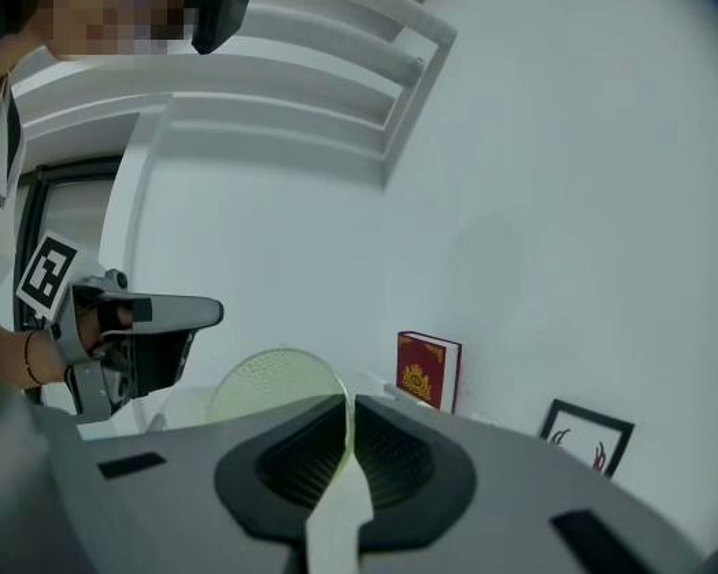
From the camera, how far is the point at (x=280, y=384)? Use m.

0.117m

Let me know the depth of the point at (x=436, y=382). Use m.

0.395m

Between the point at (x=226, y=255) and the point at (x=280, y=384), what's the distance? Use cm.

62.2cm

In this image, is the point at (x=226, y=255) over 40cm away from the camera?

yes

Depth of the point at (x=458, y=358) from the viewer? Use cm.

39.7cm

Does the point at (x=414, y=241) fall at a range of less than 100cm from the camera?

yes

